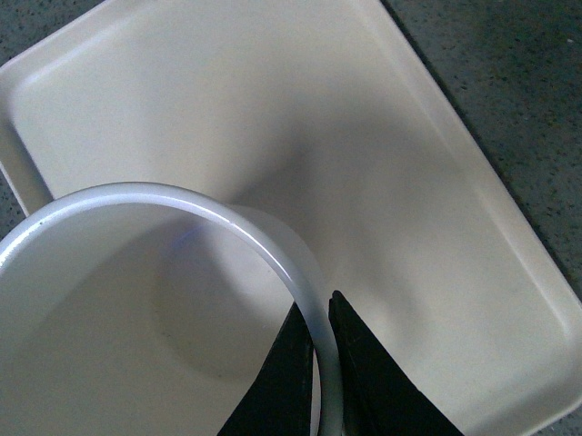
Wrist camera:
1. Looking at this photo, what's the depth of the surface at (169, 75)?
The depth at the surface at (169, 75) is 8 inches.
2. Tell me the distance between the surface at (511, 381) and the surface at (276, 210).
The surface at (511, 381) and the surface at (276, 210) sit about 6 inches from each other.
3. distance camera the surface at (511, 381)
The surface at (511, 381) lies at roughly 7 inches from the camera.
